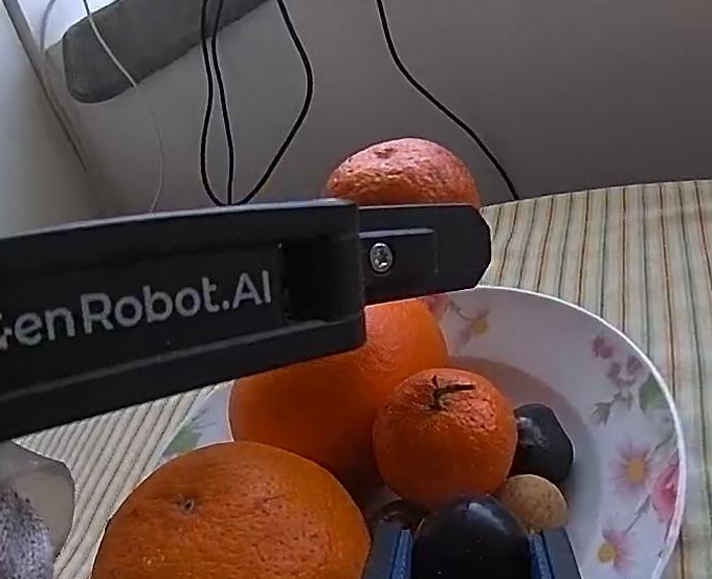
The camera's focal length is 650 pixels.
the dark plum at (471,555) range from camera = 104 mm
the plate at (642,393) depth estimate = 168 mm
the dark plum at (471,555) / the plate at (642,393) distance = 90 mm
